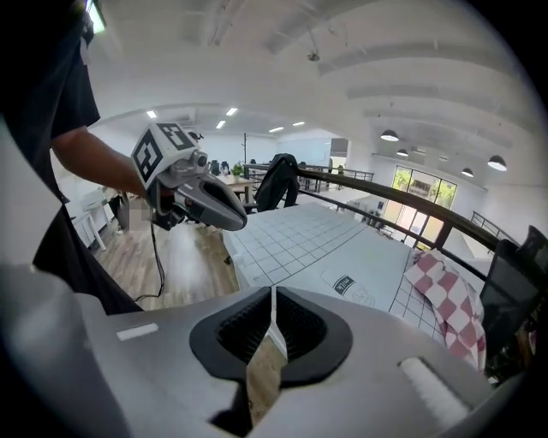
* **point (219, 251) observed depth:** 1.589 metres
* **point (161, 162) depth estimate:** 0.120 metres
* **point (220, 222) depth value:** 0.167 metres
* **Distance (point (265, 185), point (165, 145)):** 1.213 metres
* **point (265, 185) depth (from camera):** 1.303 metres
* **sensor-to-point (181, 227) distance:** 2.065 metres
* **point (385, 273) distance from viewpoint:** 0.390 metres
